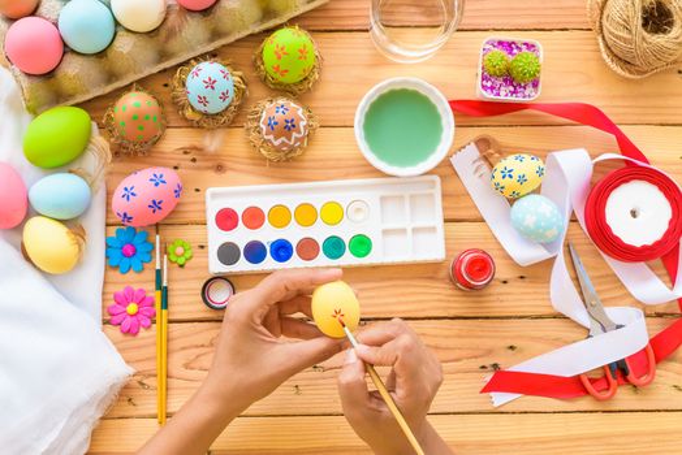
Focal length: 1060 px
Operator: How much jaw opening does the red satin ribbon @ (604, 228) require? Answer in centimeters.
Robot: approximately 9.5 cm
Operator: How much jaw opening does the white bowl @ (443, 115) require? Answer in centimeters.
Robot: approximately 9.6 cm
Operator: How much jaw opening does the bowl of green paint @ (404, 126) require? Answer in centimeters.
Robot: approximately 9.7 cm
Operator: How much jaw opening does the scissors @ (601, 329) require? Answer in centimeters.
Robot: approximately 7.4 cm
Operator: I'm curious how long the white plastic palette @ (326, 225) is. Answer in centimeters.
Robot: approximately 22.4 cm
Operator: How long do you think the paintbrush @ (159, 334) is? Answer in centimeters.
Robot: approximately 18.8 cm
